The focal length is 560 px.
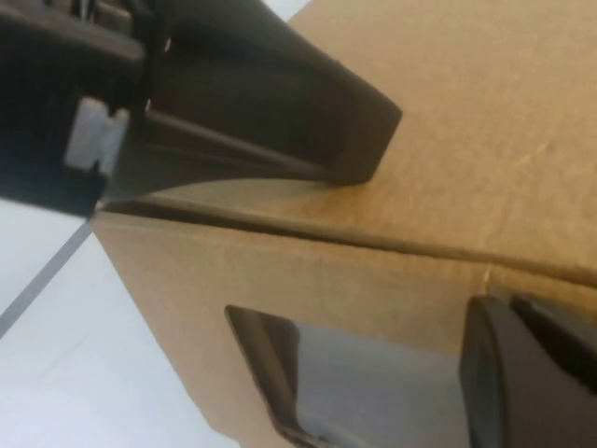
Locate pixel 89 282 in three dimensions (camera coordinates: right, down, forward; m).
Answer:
(-0.208, 0.054, 0.585)

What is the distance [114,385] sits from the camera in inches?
18.66

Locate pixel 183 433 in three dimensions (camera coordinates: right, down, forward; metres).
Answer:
(-0.080, 0.151, 0.421)

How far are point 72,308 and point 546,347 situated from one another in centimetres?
54.1

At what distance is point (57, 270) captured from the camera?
23.80 inches

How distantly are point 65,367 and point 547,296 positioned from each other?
0.476 metres

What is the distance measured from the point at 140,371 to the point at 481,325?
0.425 m

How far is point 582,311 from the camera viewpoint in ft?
0.346

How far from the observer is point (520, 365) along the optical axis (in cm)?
7.1

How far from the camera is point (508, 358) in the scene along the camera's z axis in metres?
0.078

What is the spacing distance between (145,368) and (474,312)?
415mm

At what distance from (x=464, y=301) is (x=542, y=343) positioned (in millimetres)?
39

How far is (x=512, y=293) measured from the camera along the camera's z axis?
0.370ft

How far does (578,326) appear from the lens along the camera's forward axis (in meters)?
0.091

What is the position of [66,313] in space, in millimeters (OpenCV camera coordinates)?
(-218, 81, 552)

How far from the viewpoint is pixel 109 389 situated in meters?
0.472

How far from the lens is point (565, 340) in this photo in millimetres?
90
